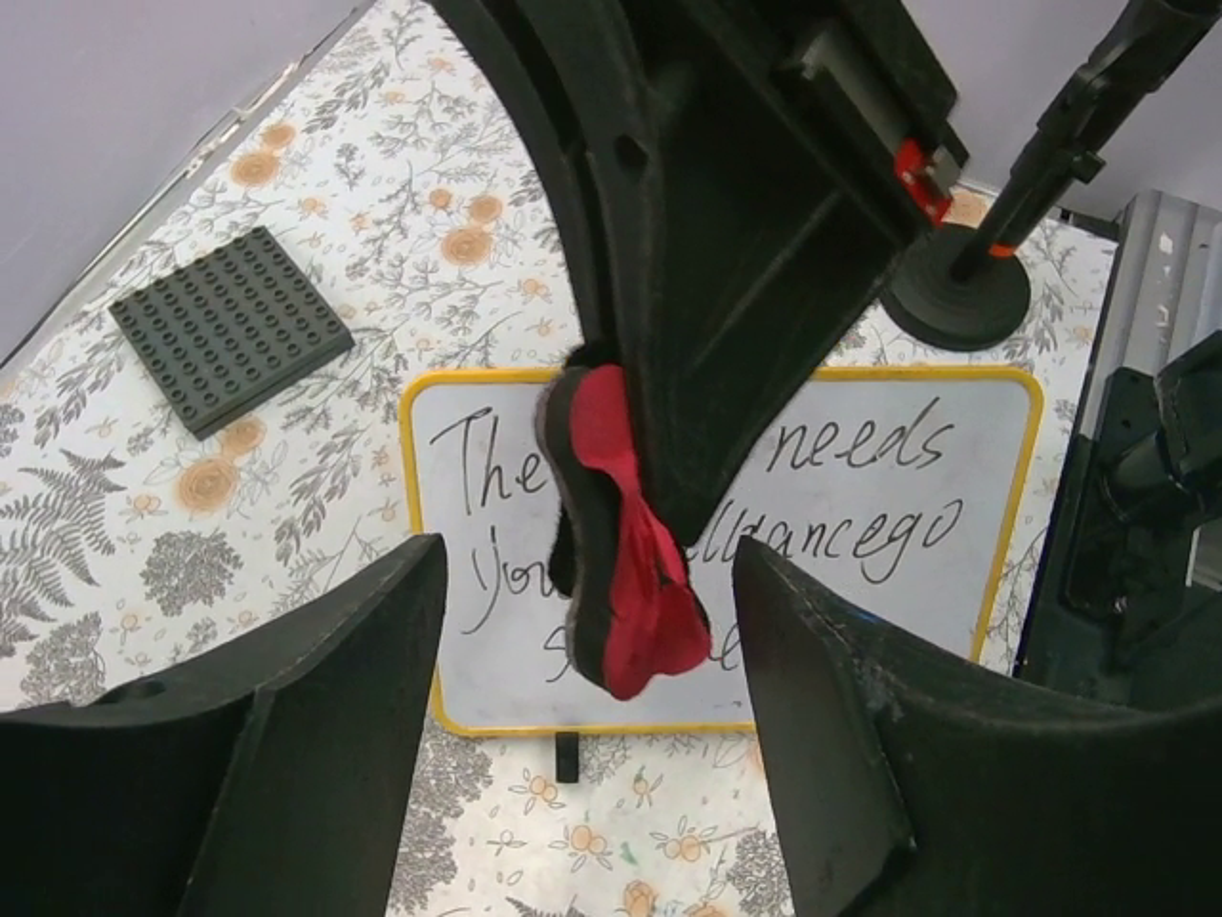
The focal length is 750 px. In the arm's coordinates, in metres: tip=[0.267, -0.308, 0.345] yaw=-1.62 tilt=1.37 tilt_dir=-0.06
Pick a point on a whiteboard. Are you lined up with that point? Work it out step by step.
Whiteboard: pixel (884, 478)
Going straight down, the gripper lands at: (588, 573)
Error right in the picture ≈ 0.145 m
Error up in the picture ≈ 0.110 m
Picture right, in the arm's axes = (cos(yaw), sin(yaw)) = (cos(-1.62), sin(-1.62)) = (-0.049, -0.999)
Picture up, in the arm's axes = (-sin(yaw), cos(yaw)) = (0.999, -0.049)
Move = error right · picture right + error up · picture up = 0.145 · (-0.049, -0.999) + 0.110 · (0.999, -0.049) = (0.103, -0.150) m
Goal = tip + move = (0.267, -0.308) + (0.103, -0.150) = (0.370, -0.458) m
Length of the move = √(0.103² + (-0.150)²) = 0.182 m
Lined up (within 0.02 m)? 0.182 ≥ 0.02, so no
